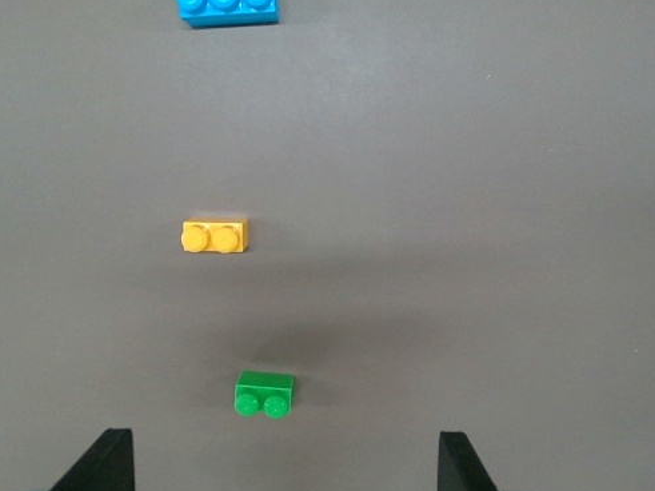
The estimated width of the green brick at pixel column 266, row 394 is 1.8 inches.
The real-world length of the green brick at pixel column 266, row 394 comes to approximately 2.6 inches.
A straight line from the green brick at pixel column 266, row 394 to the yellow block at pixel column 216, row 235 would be 7.3 inches long.
